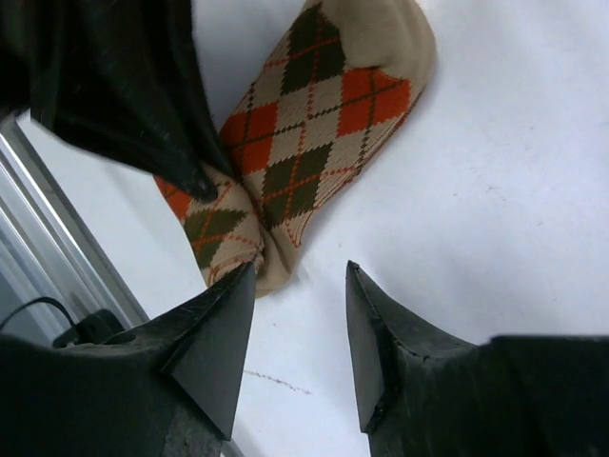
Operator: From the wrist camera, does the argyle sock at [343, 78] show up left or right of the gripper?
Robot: Right.
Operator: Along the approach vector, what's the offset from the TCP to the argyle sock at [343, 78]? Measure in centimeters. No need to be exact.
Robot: 10cm.
